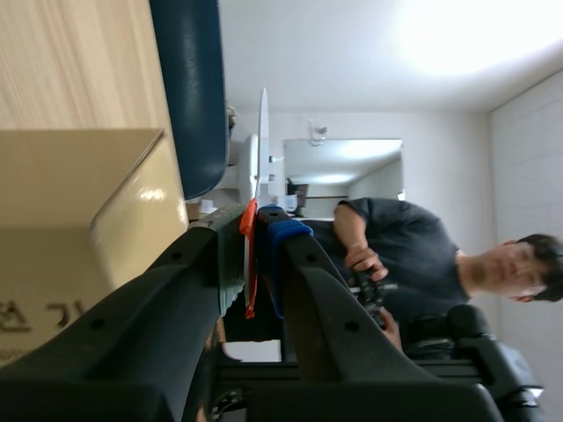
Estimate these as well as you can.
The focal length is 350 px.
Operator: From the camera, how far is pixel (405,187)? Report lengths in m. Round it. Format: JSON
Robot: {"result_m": 2.57}
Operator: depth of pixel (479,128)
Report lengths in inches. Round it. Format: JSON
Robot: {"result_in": 101}
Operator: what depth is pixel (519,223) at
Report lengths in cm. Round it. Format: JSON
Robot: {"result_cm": 226}
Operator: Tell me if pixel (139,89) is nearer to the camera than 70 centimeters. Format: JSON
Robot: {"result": true}
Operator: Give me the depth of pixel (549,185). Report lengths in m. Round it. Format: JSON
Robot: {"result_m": 2.02}
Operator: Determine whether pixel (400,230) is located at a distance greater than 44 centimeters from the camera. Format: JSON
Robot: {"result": true}
